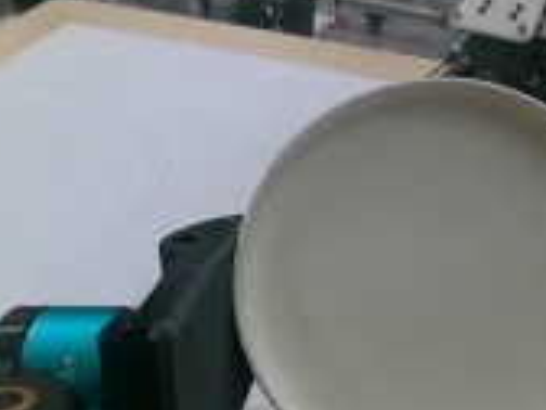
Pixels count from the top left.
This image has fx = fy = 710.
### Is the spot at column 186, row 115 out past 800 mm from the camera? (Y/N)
N

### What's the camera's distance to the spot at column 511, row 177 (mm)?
87 mm

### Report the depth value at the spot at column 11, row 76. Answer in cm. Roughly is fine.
63 cm

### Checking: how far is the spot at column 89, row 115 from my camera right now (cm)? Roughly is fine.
59 cm

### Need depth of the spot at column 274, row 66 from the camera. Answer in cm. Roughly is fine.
68 cm

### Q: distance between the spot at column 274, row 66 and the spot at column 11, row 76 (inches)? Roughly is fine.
9 in

